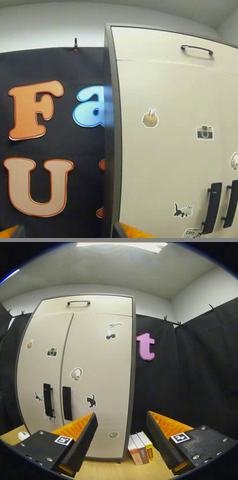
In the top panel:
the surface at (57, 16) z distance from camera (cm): 121
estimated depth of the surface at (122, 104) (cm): 44
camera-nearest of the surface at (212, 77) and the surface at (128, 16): surface at (212, 77)
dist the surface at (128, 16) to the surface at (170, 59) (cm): 123
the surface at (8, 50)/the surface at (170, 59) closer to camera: surface at (170, 59)
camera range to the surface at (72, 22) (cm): 121
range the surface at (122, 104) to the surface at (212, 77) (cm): 33
